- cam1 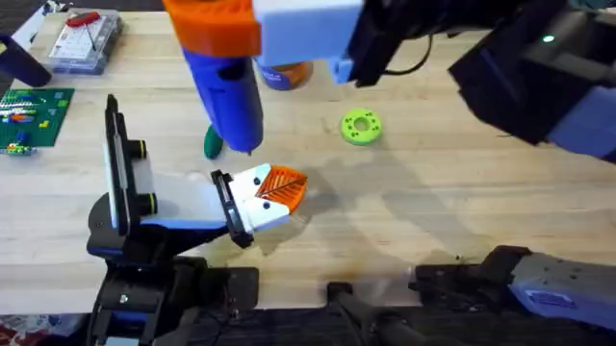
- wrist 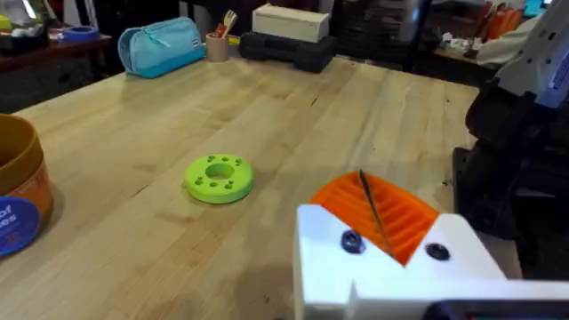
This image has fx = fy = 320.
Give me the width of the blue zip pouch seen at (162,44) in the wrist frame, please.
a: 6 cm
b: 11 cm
b: 11 cm
